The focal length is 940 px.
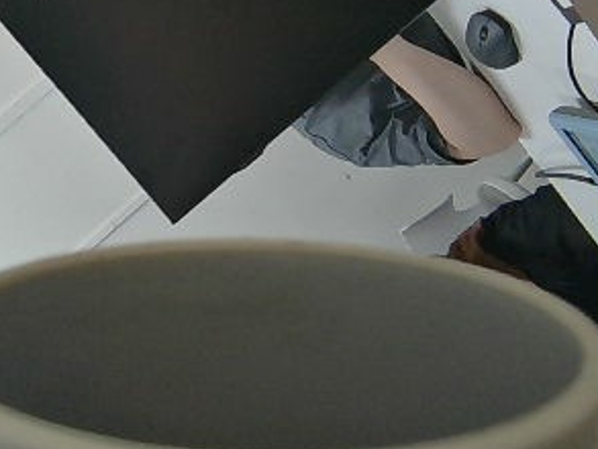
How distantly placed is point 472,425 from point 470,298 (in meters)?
0.02

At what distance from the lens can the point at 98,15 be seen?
0.81 metres

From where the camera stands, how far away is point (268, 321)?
0.15m

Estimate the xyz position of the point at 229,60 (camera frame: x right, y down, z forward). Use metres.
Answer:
(-0.060, -0.144, 0.820)

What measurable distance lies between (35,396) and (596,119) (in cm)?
114.7

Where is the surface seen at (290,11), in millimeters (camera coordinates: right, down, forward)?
(-6, -188, 824)

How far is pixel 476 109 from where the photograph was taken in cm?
151.3

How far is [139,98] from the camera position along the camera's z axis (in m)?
0.81

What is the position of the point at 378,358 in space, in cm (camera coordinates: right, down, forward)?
(1.2, 2.1, 15.3)

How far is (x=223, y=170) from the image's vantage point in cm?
82.2

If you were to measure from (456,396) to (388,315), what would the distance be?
15 mm

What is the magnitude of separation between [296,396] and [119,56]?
695mm

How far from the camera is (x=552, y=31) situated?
117.3cm

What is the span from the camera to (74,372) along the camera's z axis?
0.478 ft

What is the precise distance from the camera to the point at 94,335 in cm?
14.7

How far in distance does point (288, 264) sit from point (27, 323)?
0.04 m

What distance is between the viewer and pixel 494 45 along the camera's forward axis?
131.2cm

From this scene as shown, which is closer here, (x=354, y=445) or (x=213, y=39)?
(x=354, y=445)

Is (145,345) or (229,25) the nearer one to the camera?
(145,345)

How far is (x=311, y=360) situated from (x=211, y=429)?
2.0 centimetres

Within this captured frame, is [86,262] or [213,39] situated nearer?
[86,262]
